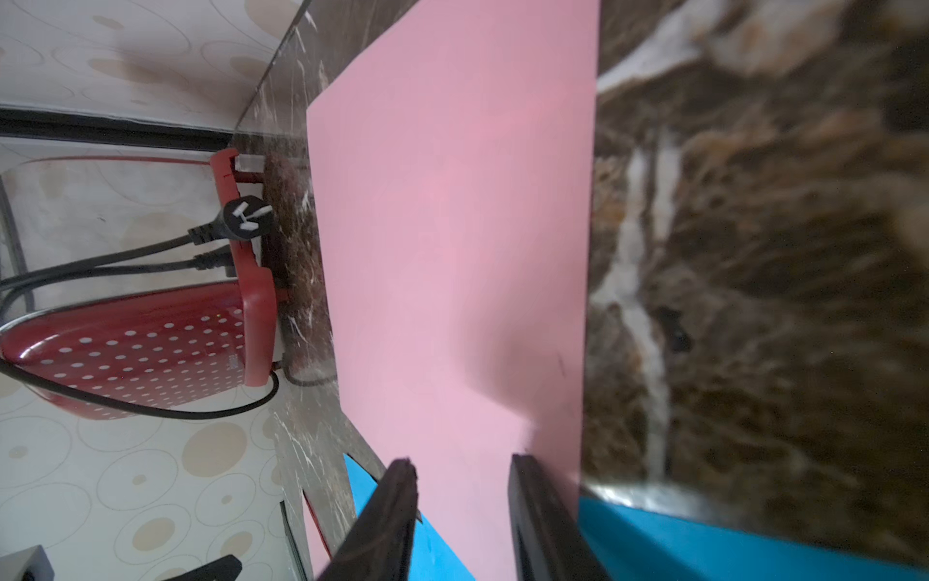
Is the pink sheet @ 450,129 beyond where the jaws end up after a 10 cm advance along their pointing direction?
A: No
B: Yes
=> A
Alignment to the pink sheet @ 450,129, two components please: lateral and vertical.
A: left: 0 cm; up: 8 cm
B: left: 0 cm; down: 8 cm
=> A
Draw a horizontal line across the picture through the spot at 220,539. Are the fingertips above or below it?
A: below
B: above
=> B
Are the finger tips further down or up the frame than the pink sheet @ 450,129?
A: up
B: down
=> B
